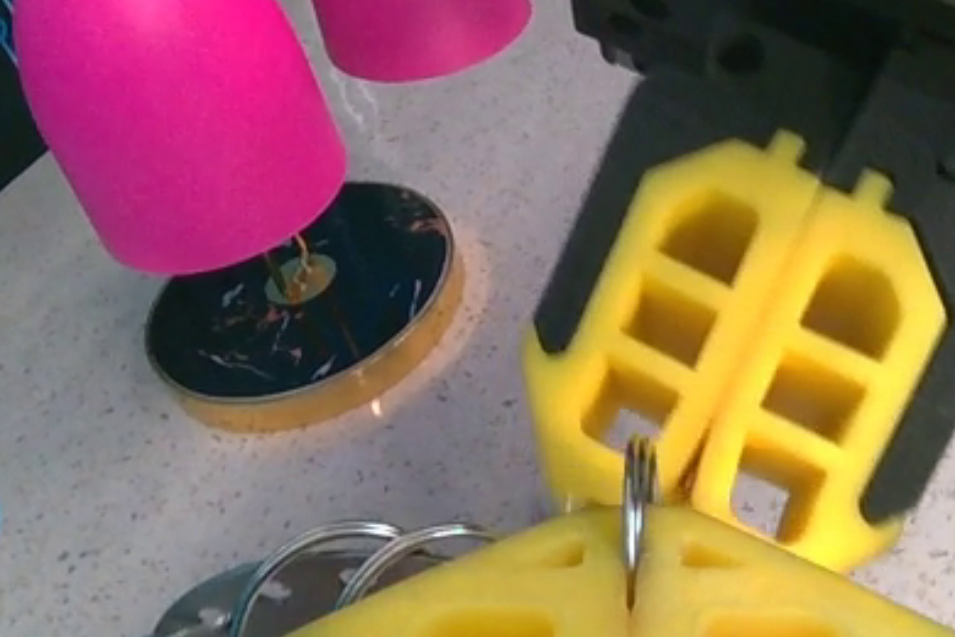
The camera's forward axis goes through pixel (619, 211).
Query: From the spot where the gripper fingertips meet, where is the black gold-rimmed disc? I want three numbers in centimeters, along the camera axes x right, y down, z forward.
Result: -16.4, 3.3, 33.6
